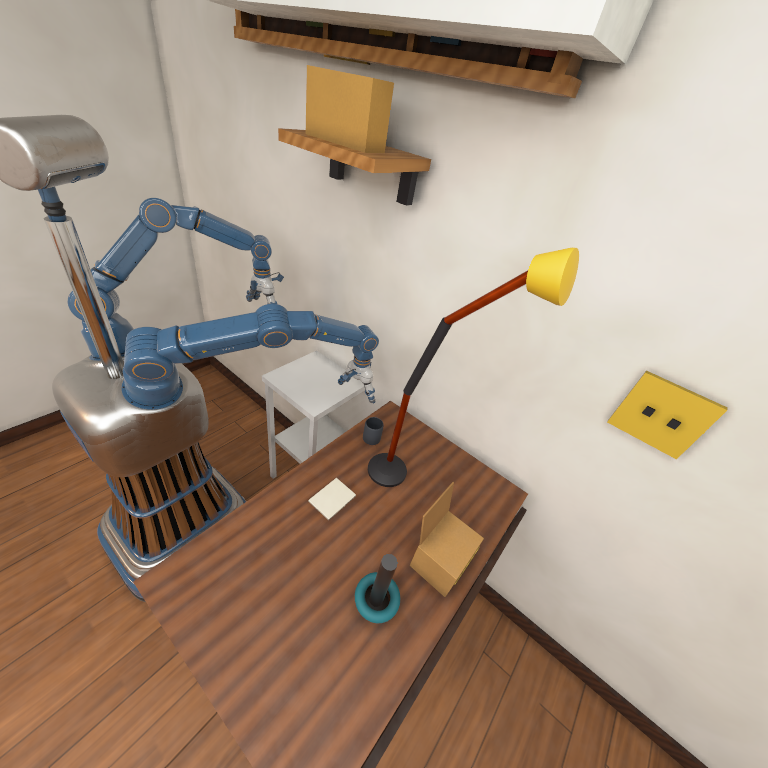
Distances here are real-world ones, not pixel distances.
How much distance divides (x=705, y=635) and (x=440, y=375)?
114.9cm

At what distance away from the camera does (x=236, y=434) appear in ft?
7.391

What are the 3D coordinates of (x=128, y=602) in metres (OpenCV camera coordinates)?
(-1.050, 0.898, 1.499)

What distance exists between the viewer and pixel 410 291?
130.2cm

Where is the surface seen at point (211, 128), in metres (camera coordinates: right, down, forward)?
(-0.772, -1.143, 1.632)

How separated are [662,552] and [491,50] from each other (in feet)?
4.677

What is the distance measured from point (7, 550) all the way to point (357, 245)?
6.481ft

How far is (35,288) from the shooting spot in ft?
5.689

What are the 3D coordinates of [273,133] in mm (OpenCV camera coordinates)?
(-427, -968, 1409)

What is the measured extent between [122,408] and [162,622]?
571mm

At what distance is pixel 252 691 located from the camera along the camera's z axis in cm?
76.1

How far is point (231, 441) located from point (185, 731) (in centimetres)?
129.9

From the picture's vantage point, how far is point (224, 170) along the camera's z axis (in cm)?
169.6

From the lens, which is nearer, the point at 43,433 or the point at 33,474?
the point at 33,474

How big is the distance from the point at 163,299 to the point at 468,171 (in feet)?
6.540

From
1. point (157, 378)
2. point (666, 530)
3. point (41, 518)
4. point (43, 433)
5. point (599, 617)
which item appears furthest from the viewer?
point (43, 433)

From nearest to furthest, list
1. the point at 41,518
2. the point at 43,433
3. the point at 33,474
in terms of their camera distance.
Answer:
the point at 41,518 → the point at 33,474 → the point at 43,433

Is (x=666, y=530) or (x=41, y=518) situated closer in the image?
(x=666, y=530)

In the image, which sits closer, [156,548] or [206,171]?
[156,548]

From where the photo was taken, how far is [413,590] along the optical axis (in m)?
0.966

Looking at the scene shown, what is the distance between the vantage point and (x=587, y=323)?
0.975 meters

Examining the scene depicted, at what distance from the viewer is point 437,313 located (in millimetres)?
1267

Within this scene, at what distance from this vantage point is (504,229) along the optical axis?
1.012m
